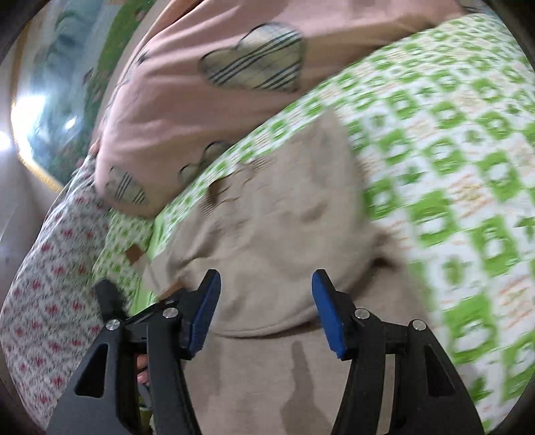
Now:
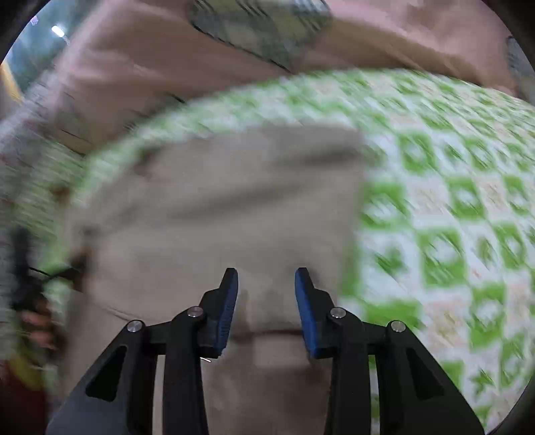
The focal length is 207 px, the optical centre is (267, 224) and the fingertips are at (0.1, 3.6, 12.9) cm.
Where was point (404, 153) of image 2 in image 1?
[394, 110]
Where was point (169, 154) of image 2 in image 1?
[232, 180]
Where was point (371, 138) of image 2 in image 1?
[370, 111]
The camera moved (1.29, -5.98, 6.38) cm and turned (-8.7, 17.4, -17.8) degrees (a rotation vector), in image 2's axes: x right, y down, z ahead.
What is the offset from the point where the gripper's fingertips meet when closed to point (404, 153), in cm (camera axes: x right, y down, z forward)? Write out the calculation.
In image 1: (394, 110)
Lens distortion: too large to triangulate
Depth by eye ≈ 14.5 cm
Right of the camera ≈ 12.0 cm
Down from the camera ≈ -6.2 cm
Offset = (right, down, depth) - fingertips = (12.0, -6.2, 14.5) - (0.1, 3.6, 12.9) = (11.9, -9.8, 1.6) cm
Between the fingers? no
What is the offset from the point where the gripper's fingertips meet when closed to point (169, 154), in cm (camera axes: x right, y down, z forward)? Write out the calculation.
In image 1: (232, 180)
Lens distortion: too large to triangulate
Depth by eye ≈ 25.5 cm
Right of the camera ≈ -13.6 cm
Down from the camera ≈ -9.8 cm
Offset = (right, down, depth) - fingertips = (-13.6, -9.8, 25.5) - (0.1, 3.6, 12.9) = (-13.7, -13.4, 12.6) cm
Between the fingers? no
